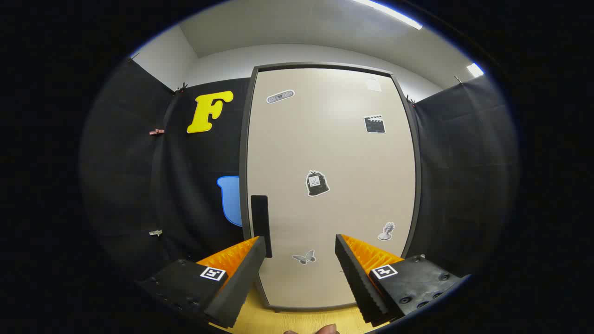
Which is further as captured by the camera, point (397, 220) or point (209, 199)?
point (209, 199)

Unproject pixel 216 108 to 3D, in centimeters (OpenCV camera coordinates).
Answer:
(-45.9, -40.1, 66.0)

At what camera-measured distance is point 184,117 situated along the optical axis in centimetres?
63.6

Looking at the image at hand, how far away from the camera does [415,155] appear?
237 mm

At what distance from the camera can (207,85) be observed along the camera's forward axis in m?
0.66

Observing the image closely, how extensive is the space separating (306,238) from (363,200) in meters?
0.13

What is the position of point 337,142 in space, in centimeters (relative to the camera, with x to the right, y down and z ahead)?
(6.3, -6.0, 25.2)

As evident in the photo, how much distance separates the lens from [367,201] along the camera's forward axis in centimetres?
24.4

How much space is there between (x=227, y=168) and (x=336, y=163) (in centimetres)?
59.9

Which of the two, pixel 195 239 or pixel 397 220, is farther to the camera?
pixel 195 239

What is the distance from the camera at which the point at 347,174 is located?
0.816ft

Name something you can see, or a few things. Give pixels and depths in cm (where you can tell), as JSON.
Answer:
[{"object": "shoe cabinet", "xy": [332, 153], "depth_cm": 25.2}, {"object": "light wooden floor", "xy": [297, 320]}, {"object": "black upright handle", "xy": [260, 218], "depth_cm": 25.6}]

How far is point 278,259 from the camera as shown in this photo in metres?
0.25

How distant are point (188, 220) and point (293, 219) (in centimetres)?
74.9

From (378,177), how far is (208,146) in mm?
755

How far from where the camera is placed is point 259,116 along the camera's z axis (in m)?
0.27

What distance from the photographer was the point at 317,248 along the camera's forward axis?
0.814ft
